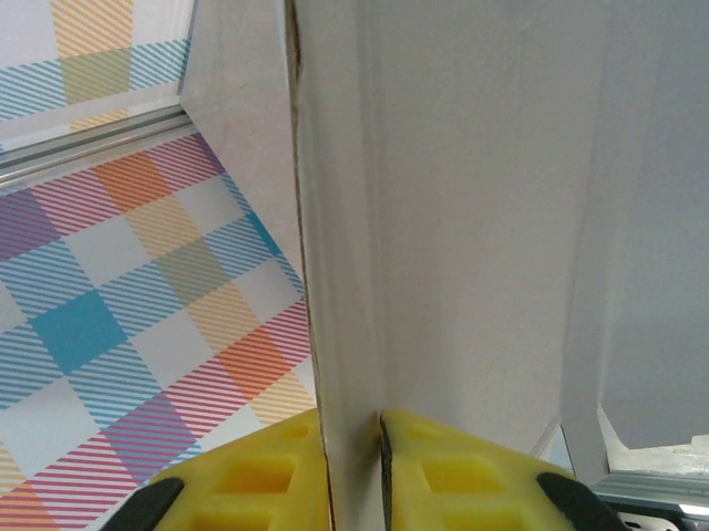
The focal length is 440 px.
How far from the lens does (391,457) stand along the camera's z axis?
0.07 m

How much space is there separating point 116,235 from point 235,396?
0.990 ft

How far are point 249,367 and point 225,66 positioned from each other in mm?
434

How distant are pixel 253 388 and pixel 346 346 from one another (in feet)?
2.05

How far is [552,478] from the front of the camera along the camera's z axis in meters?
0.06

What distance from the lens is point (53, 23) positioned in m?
0.47

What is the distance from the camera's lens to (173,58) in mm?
626

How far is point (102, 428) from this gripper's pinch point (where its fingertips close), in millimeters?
599

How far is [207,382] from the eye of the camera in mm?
641

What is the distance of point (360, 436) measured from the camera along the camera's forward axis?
8.8cm

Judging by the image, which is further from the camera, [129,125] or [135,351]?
[129,125]

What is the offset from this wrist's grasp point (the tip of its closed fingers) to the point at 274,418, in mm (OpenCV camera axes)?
(-117, 198, 574)

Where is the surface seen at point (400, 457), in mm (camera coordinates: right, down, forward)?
(8, 30, 69)

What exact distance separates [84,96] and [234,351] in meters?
0.42

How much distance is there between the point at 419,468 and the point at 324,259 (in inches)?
1.50

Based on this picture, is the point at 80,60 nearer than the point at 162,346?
Yes

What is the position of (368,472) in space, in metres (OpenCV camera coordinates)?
(0.004, 0.044, 0.091)

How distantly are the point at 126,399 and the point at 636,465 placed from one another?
60.0 centimetres

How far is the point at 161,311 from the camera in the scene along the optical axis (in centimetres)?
64.5

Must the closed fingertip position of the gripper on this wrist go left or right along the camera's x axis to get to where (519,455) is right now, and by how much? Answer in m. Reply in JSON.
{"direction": "right", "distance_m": 0.026}

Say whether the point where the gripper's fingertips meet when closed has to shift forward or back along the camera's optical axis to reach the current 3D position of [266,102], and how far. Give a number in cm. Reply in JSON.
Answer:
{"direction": "forward", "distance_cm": 45.0}

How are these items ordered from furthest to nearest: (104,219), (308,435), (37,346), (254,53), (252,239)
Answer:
(252,239)
(104,219)
(37,346)
(254,53)
(308,435)

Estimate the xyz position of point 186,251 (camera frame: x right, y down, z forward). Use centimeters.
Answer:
(-25.9, -2.4, 69.1)

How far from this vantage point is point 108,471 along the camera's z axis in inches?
21.75

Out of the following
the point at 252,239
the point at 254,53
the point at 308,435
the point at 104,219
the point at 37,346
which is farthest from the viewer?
the point at 252,239

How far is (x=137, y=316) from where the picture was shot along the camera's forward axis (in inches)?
24.71

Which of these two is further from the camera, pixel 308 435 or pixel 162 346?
pixel 162 346
